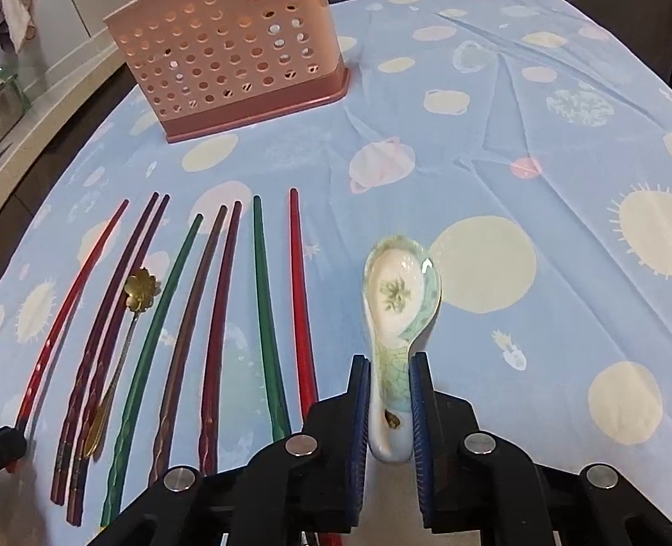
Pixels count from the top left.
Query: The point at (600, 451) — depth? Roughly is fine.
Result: 0.11 metres.
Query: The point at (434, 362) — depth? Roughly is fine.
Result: 0.16 metres.
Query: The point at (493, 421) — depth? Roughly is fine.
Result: 0.13 metres.
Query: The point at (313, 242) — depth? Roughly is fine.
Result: 0.21 metres.
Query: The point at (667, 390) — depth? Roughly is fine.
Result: 0.11 metres.
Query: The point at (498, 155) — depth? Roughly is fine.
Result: 0.22 metres.
